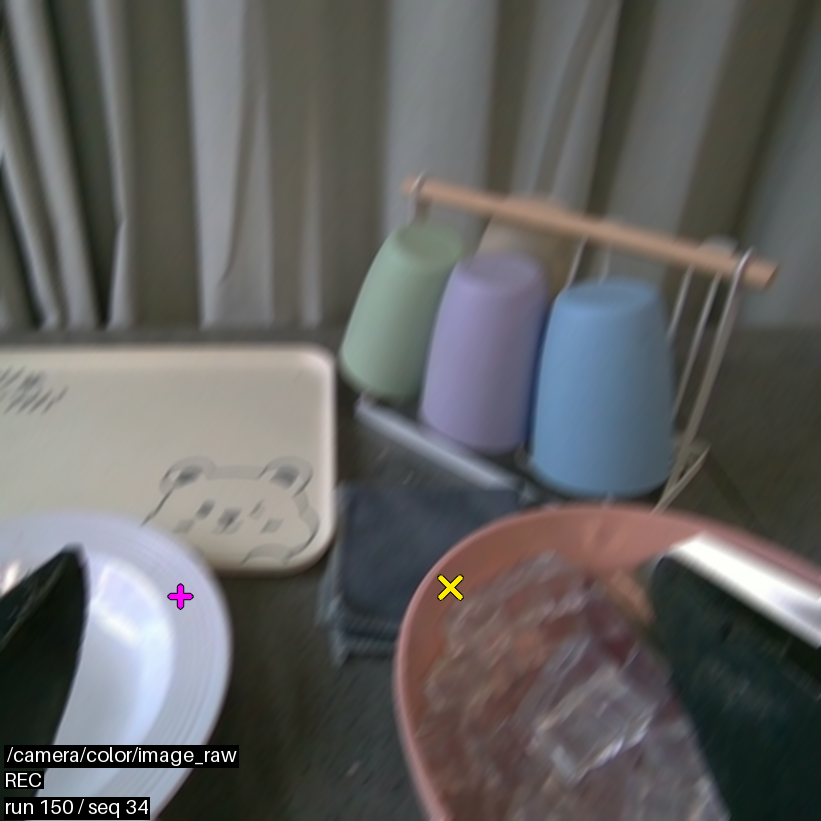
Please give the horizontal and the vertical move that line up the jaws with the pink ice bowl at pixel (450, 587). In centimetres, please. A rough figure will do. 5 cm right / 14 cm down
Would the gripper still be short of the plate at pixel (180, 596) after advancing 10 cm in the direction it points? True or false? True
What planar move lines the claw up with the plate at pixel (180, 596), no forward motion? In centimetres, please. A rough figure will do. 8 cm left / 19 cm down
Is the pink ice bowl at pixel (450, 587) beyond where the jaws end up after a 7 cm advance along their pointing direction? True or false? True
